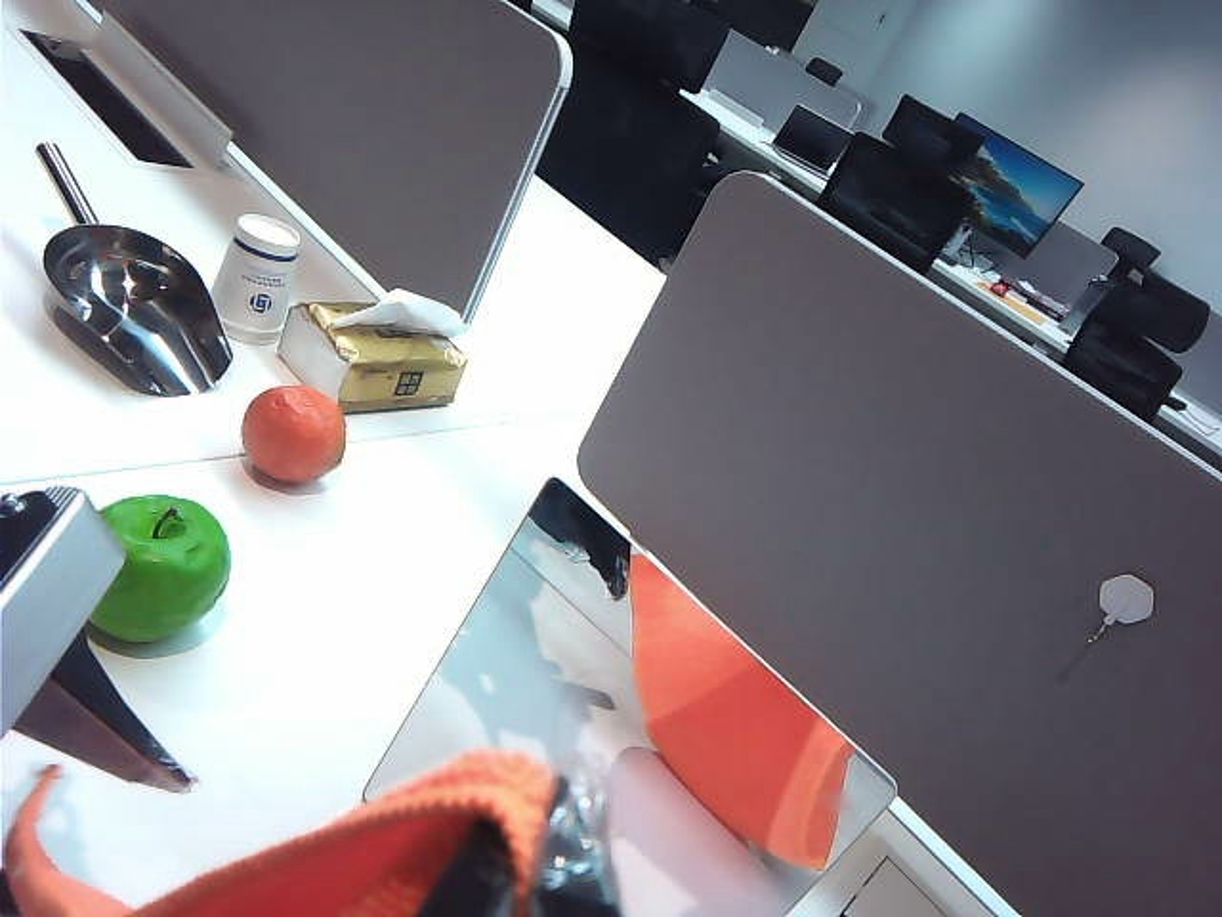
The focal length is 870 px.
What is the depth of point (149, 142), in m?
1.043
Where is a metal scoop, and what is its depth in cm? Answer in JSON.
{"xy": [132, 304], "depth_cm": 71.0}
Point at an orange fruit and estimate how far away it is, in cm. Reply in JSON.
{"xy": [293, 432], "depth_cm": 62.6}
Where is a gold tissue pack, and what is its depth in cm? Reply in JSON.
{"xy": [384, 352], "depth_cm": 77.2}
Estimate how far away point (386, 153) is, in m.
0.927
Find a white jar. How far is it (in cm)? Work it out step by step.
Position in the image: (258, 277)
Edges: (237, 338), (279, 221)
Apparent span = √((279 − 237)² + (338 − 221)²) = 124 px
Physical span ≈ 11.3 cm
Depth = focal length × physical span / apparent span = 870 × 11.3 / 124 = 79.3 cm
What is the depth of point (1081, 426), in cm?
55.2
